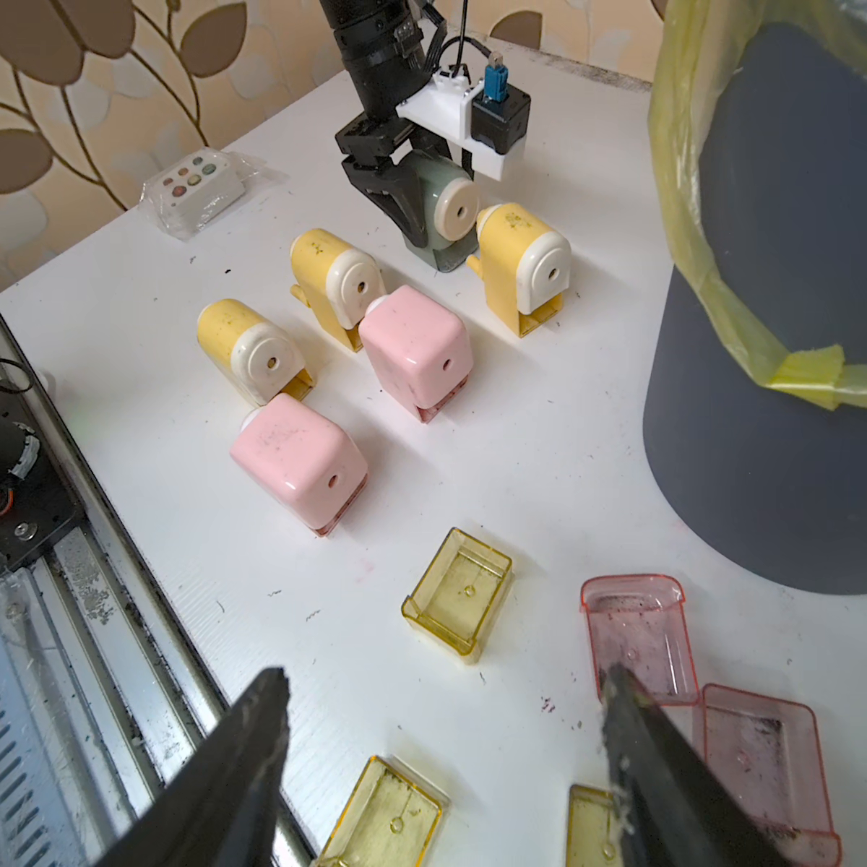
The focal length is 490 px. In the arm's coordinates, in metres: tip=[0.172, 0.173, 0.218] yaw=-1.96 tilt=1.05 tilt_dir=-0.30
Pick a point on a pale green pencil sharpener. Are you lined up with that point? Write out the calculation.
Pale green pencil sharpener: at (448, 214)
Going straight down, the gripper lands at: (503, 746)
Gap right in the image ≈ -0.024 m
Gap up in the image ≈ 0.356 m
Image right, in the arm's axes = (cos(yaw), sin(yaw)) = (cos(-1.96), sin(-1.96)) = (-0.379, -0.925)
Image up, in the arm's axes = (-sin(yaw), cos(yaw)) = (0.925, -0.379)
Move = gap right × image right + gap up × image up = -0.024 × (-0.379, -0.925) + 0.356 × (0.925, -0.379) = (0.338, -0.113) m
Target = tip + move = (0.172, 0.173) + (0.338, -0.113) = (0.510, 0.060) m
Length of the move = √(0.338² + (-0.113)²) = 0.356 m
Lined up (within 0.02 m)? 0.356 ≥ 0.02, so no
